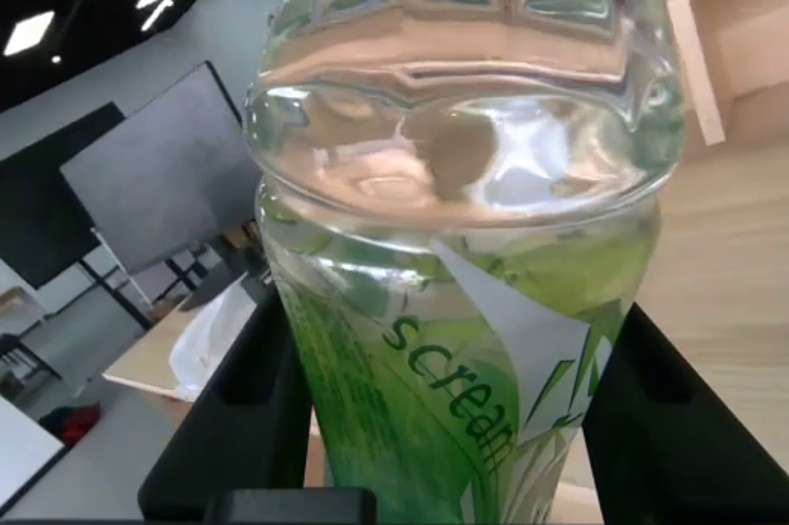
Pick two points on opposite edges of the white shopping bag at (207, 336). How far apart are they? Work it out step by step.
Actual size ~ 16.1 cm
Endpoints: (178, 381), (241, 286)
Size in pixels = sqrt((241 - 178)**2 + (381 - 286)**2) = 114 px
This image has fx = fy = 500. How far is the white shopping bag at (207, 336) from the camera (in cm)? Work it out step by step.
Depth = focal length * actual size / size in pixels = 500 * 16.1 / 114 = 70.6 cm
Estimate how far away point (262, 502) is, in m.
0.06
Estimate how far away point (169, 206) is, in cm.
108.9
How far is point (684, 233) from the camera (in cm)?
44.4
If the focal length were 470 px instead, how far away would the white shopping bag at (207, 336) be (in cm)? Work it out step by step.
Depth = focal length * actual size / size in pixels = 470 * 16.1 / 114 = 66.4 cm
